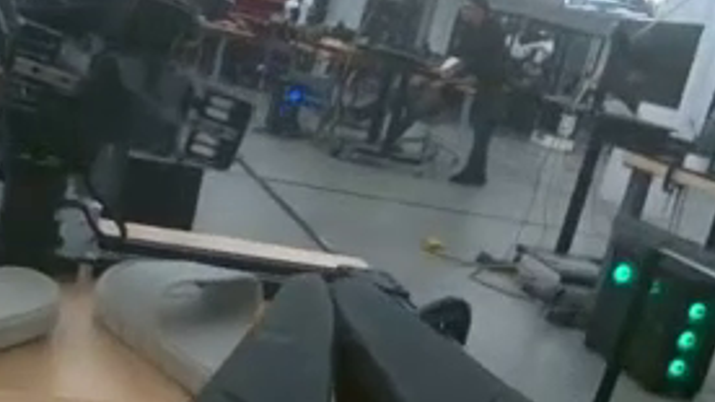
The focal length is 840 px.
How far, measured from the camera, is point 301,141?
15.737 feet

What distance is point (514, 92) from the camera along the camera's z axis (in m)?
4.78

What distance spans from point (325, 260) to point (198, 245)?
0.14m

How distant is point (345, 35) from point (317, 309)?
4.72m

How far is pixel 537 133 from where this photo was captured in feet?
15.80

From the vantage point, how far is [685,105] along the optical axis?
3756 millimetres

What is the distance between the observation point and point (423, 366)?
80 millimetres

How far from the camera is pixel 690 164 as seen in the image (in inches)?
141.32

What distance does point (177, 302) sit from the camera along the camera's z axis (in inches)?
23.90

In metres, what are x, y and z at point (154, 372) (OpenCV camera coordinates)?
(-0.143, 0.119, 0.575)

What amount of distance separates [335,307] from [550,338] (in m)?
3.46

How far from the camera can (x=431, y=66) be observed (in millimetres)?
4784

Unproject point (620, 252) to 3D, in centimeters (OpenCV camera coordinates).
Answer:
(104.9, 20.7, 357.3)

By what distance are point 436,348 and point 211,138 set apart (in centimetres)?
55.8

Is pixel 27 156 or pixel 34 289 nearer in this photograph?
pixel 34 289

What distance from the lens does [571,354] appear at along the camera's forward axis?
10.928ft

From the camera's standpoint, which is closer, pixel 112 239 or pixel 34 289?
pixel 34 289

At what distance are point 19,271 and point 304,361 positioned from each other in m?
0.59

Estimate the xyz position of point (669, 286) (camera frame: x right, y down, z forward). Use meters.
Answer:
(1.138, 0.314, 3.281)

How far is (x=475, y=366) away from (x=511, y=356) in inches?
123.41
